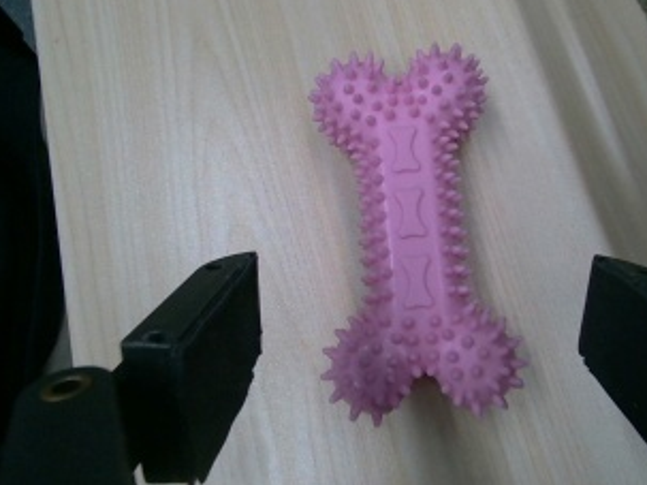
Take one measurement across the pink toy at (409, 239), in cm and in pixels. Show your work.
Actual span ≈ 9.3 cm
Opposite edges: (393, 78), (424, 373)
Span in pixels = √((424 - 393)² + (373 - 78)²) = 297 px
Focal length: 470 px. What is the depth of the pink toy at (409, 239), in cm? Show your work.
Distance from the camera = focal length · actual span / span in pixels = 470 · 9.3 / 297 = 14.7 cm
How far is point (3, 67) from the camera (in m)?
0.29
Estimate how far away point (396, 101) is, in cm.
14.8
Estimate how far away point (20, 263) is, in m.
0.24
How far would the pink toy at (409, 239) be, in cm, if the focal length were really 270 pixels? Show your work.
Distance from the camera = focal length · actual span / span in pixels = 270 · 9.3 / 297 = 8.5 cm
